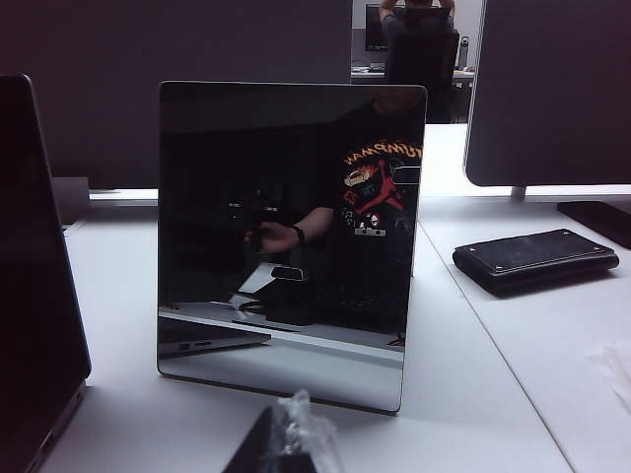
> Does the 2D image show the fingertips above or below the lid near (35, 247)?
below
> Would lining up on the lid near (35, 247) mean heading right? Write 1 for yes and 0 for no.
0
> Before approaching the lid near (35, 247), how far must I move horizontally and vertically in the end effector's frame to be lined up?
left: 0.180 m / down: 0.078 m
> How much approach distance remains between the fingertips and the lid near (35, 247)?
0.178 m
